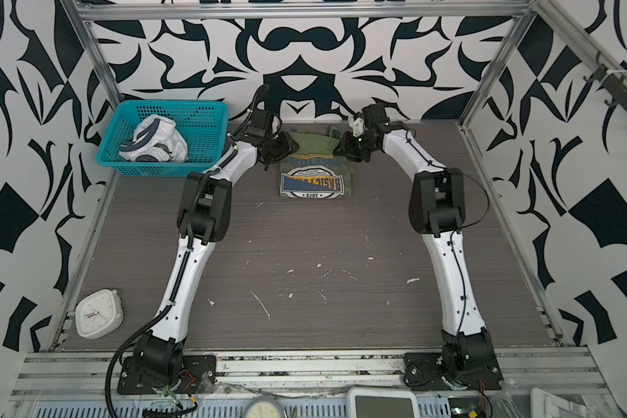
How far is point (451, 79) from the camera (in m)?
1.154
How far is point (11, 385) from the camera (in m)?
0.737
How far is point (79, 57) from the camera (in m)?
0.997
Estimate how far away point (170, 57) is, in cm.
108.8
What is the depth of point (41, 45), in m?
0.845
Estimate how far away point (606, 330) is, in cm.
73.4
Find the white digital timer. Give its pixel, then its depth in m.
(370, 412), 0.673 m
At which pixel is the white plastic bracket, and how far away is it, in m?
(551, 413), 0.688 m
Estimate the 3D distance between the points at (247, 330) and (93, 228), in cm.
55.8
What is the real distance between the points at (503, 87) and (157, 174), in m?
1.083
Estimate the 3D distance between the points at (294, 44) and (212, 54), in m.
0.252
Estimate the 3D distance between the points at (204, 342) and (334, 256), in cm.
37.1
